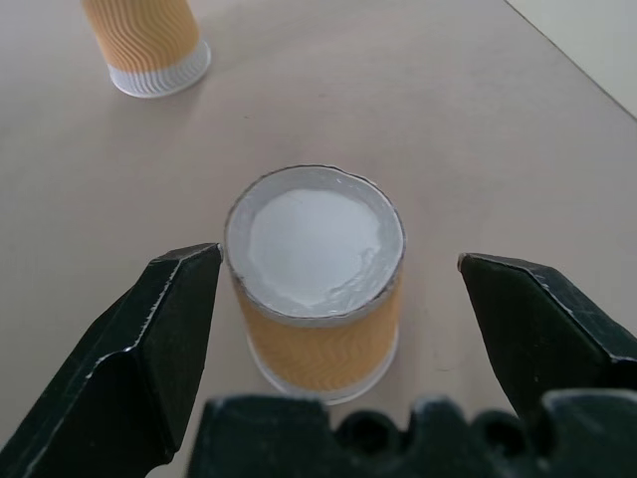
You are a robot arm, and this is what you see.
the depth at the spot at pixel column 327, row 277? Answer in a sentence.
Answer:
The spot at pixel column 327, row 277 sits about 105 millimetres away.
what is distance of the spot at pixel column 339, row 23 to the camera
Tell me briefly.
Answer:
299 millimetres, roughly.
Depth reading at the spot at pixel column 330, row 231? Tell me briefly.
Answer:
About 112 millimetres from the camera.
Estimate the distance from the camera to the spot at pixel column 162, row 313. Answer in a sentence.
Answer:
I'd say 64 millimetres.
Compare the depth of the spot at pixel column 304, row 93 and the spot at pixel column 494, row 364. Which is farther? Tell me briefly.
Answer:
the spot at pixel column 304, row 93
